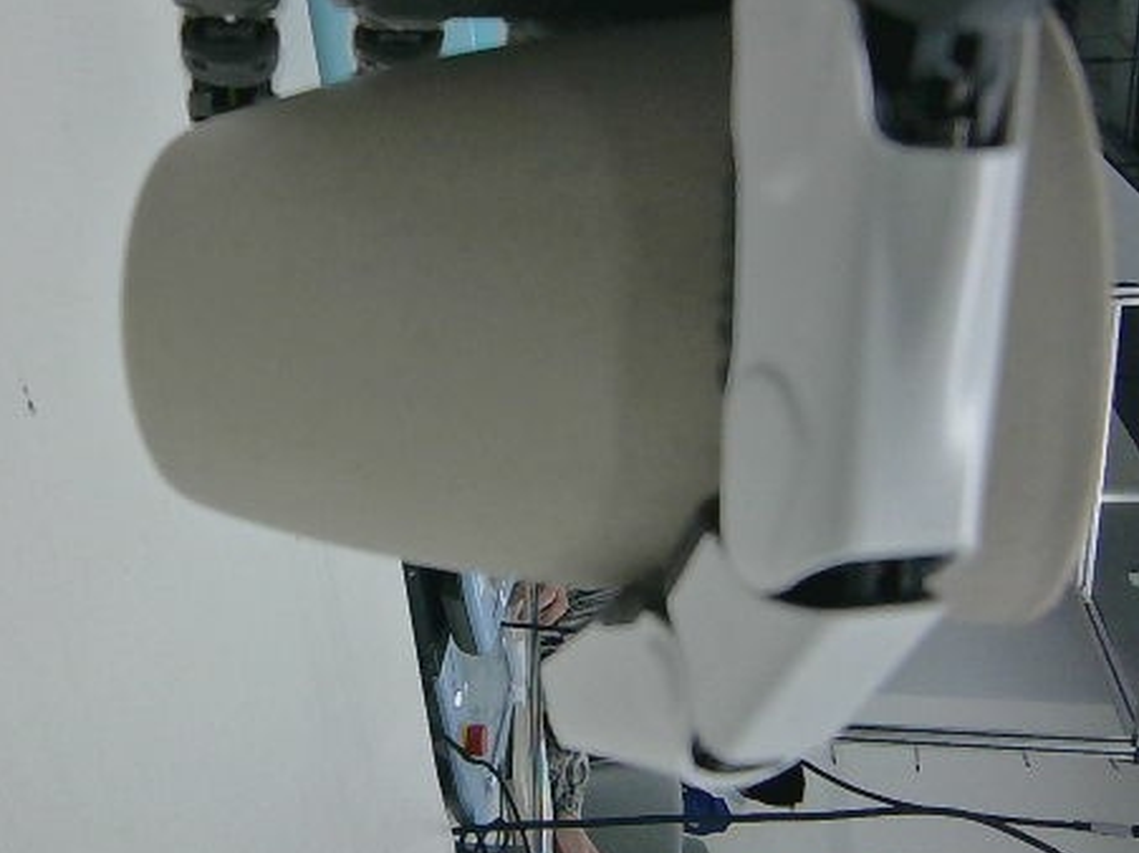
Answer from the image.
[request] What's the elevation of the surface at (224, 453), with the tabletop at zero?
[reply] 16.4 centimeters.
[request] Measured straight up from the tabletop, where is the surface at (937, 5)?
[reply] 23.5 centimeters.
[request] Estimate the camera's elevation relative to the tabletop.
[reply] 22.4 centimeters.
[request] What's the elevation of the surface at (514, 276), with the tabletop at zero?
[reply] 20.2 centimeters.
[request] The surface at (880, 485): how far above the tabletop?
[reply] 23.2 centimeters.
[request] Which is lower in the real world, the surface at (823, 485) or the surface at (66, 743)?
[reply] The surface at (66, 743).
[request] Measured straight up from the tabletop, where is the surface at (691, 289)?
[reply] 21.8 centimeters.
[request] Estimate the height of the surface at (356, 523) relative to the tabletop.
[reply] 18.1 centimeters.
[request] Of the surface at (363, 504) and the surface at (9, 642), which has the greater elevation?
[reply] The surface at (363, 504).
